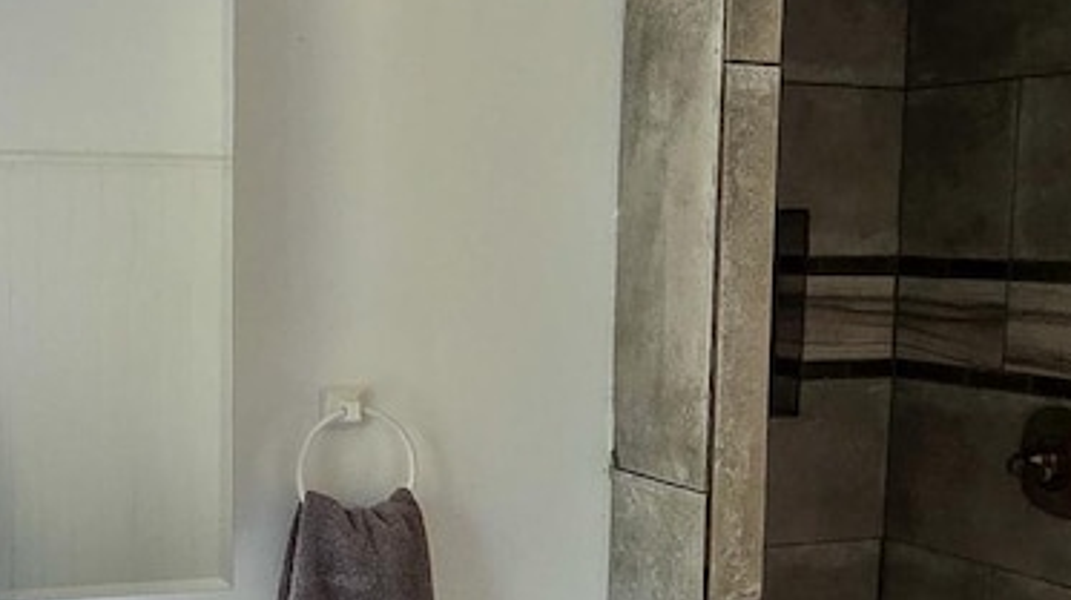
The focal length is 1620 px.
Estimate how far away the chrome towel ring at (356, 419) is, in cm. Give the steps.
Opposite edges: (295, 463), (417, 463)
Actual size ~ 14.8 cm
Size in the image = 417 - 295 = 122 px
Distance = focal length * actual size / size in the image = 1620 * 14.8 / 122 = 196.5 cm
